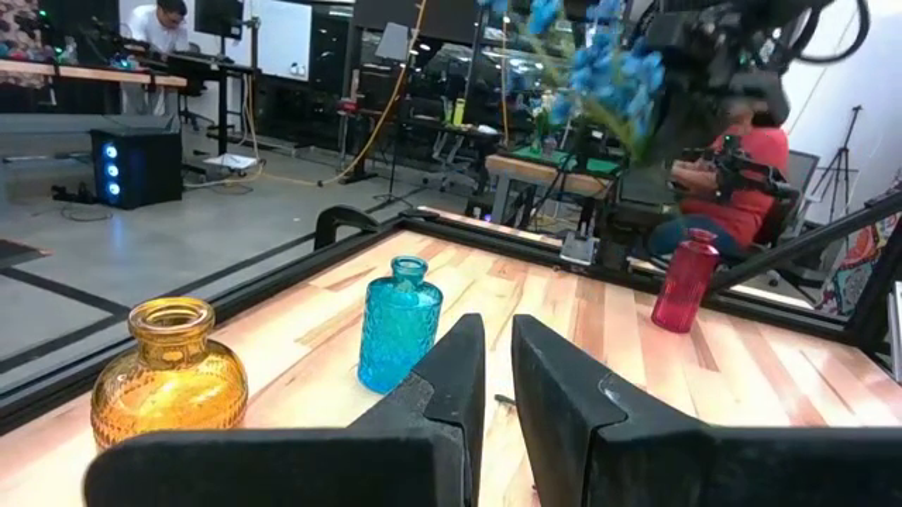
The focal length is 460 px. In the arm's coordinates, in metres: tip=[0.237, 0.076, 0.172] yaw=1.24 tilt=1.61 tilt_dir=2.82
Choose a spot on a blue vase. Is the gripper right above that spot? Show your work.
Blue vase: pixel (398, 323)
Where the gripper would land: below the image
Error right in the image ≈ -0.037 m
Error up in the image ≈ 0.222 m
Image right, in the arm's axes = (cos(yaw), sin(yaw)) = (cos(1.24), sin(1.24)) = (0.325, 0.946)
Image up, in the arm's axes = (-sin(yaw), cos(yaw)) = (-0.946, 0.325)
Move = error right · image right + error up · image up = -0.037 · (0.325, 0.946) + 0.222 · (-0.946, 0.325) = (-0.222, 0.037) m
New position = tip + move = (0.237, 0.076) + (-0.222, 0.037) = (0.015, 0.113) m
Distance to move = √((-0.222)² + 0.037²) = 0.225 m
Lined up (within 0.02 m)? 0.225 ≥ 0.02, so no
